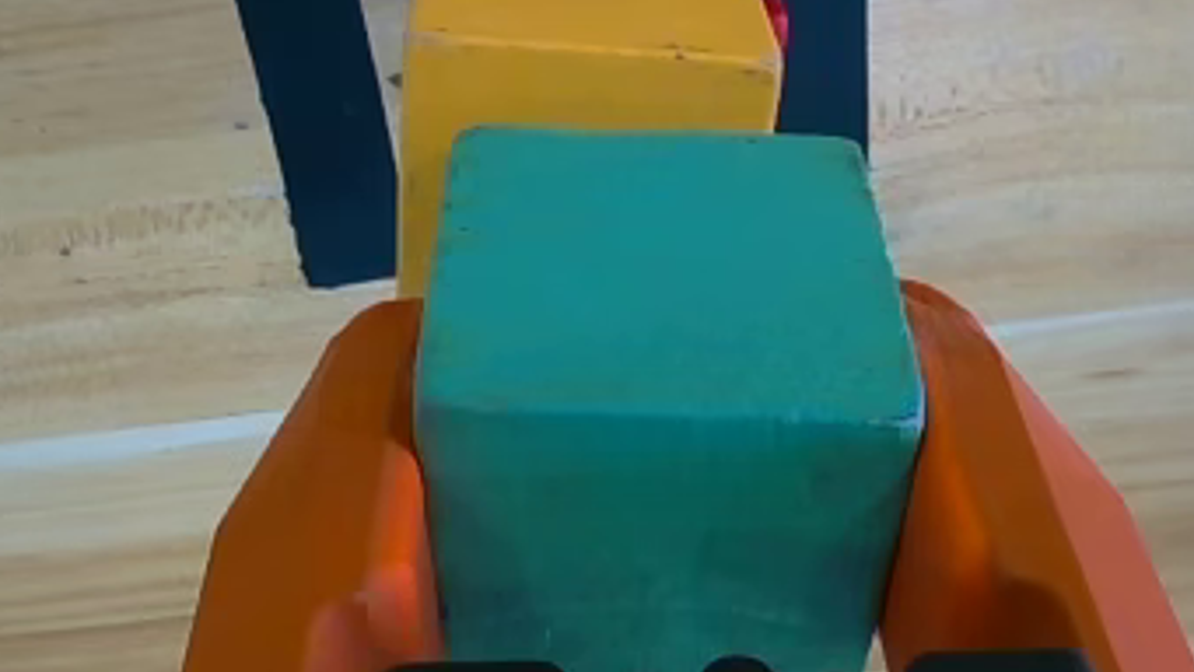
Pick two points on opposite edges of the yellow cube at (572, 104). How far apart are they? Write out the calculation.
Actual size ≈ 4.0 cm
Edge pixels: (400, 101), (775, 108)
Size in the image = √((775 - 400)² + (108 - 101)²) = 375 px
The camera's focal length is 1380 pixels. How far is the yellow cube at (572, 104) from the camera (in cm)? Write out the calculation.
Depth = focal length × actual size / size in the image = 1380 × 4.0 / 375 = 14.7 cm
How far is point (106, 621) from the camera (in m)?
0.29
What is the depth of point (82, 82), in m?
0.23
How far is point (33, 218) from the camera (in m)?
0.24
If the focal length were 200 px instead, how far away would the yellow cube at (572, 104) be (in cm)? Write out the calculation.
Depth = focal length × actual size / size in the image = 200 × 4.0 / 375 = 2.1 cm
